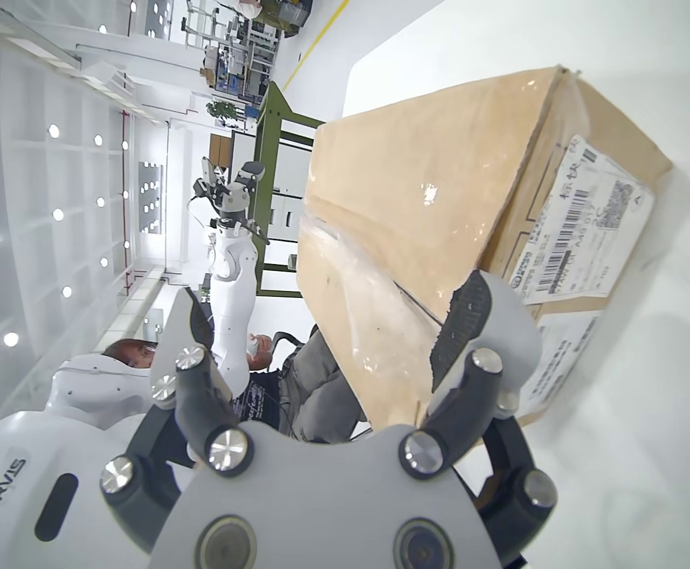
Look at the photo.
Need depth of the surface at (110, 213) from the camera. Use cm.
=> It's roughly 581.4 cm from the lens.
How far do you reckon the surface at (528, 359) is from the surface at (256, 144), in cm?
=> Approximately 118.1 cm.
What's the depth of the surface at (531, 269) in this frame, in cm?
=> Roughly 12.4 cm.
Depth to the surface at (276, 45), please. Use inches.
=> Maybe 171.0 in.
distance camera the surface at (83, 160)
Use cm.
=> 486.5 cm from the camera.
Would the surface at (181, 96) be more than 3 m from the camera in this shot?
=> yes
